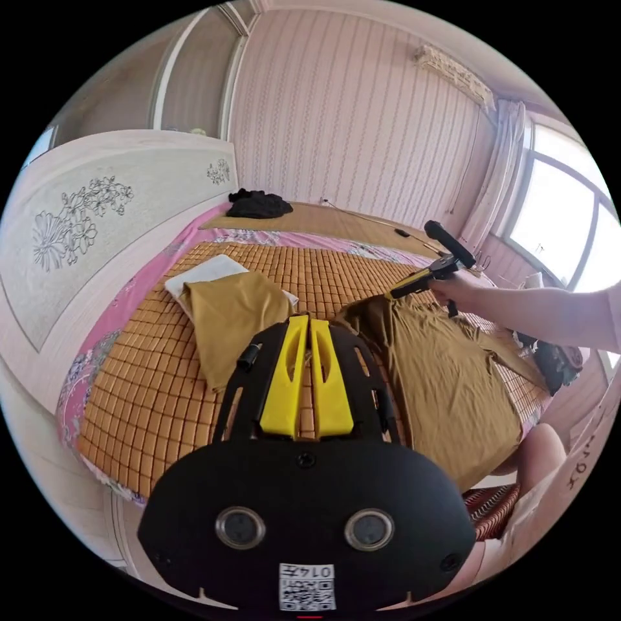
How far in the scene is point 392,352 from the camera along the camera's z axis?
0.365 m

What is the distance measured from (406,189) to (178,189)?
5.828 ft

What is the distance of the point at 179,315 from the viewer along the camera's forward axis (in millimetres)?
346

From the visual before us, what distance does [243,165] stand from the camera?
116.3cm

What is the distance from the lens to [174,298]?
1.230 ft

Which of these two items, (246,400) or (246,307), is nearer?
(246,400)

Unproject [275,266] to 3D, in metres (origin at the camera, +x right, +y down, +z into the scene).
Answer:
(-0.119, -0.156, 0.553)

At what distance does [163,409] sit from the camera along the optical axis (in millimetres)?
210

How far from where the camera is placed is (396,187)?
132.3 centimetres

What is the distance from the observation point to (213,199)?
35.15 inches

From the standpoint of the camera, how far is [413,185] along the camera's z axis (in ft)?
4.227

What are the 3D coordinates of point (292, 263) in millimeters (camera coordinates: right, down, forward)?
(-70, -174, 581)

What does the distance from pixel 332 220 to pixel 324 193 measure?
0.556 meters

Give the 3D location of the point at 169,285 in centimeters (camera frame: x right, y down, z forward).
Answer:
(-36.5, -7.8, 37.2)

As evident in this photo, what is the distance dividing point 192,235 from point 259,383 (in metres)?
0.884

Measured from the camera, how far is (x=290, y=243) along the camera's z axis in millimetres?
711

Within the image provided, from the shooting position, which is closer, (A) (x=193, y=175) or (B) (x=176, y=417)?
(B) (x=176, y=417)

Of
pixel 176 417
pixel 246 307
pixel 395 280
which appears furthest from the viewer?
pixel 395 280

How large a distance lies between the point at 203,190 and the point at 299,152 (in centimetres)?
89.8

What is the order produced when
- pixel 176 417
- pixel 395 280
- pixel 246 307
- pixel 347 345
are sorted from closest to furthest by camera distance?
pixel 347 345, pixel 176 417, pixel 246 307, pixel 395 280

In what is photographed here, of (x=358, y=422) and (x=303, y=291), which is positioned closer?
(x=358, y=422)

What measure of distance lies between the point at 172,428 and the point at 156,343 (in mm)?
182

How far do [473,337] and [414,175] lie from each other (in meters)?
1.610
